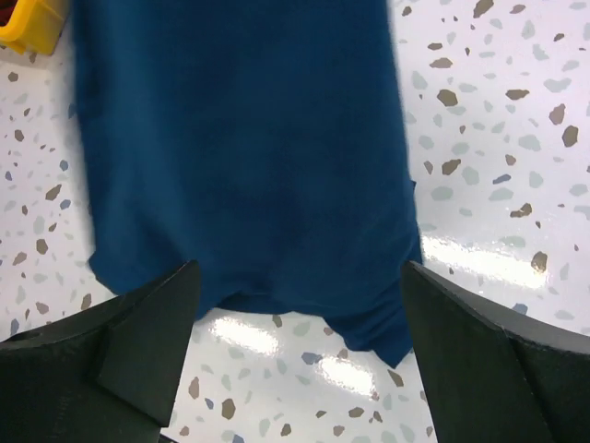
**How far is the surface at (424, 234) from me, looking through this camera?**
Close to 13.3 in.

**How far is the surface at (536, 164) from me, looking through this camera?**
Close to 12.8 in.

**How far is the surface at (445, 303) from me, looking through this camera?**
Close to 4.1 in.

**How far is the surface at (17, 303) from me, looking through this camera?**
Close to 16.9 in.

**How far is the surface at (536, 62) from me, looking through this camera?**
Close to 13.4 in.

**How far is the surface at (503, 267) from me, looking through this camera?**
Close to 12.5 in.

